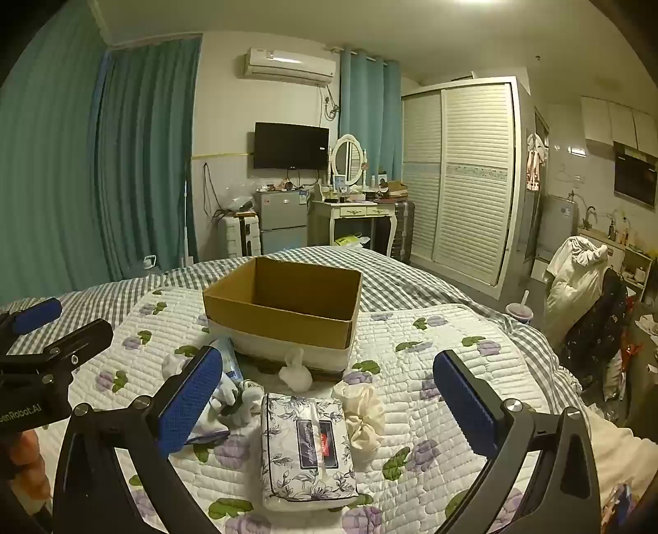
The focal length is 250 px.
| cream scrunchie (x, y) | (364, 415) |
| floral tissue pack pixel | (306, 448) |
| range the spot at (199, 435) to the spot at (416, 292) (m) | 0.531 |
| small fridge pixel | (284, 218) |
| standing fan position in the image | Standing fan not found |
